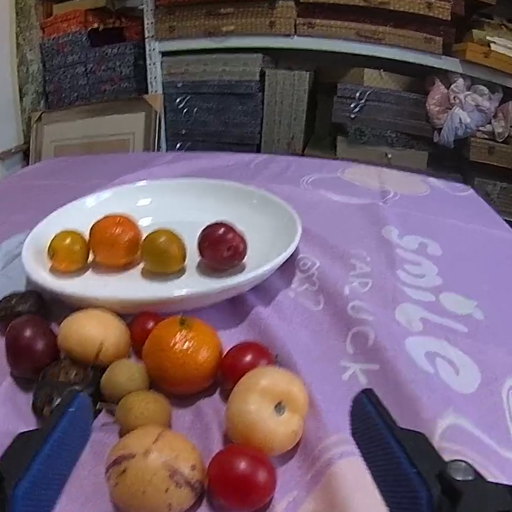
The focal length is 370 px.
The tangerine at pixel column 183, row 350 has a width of 4.3 cm.
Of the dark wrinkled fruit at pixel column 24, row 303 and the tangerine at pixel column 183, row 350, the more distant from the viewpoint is the dark wrinkled fruit.
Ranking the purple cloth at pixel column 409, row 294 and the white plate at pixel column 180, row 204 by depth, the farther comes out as the white plate.
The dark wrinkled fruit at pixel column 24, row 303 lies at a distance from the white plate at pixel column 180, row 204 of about 22.8 cm.
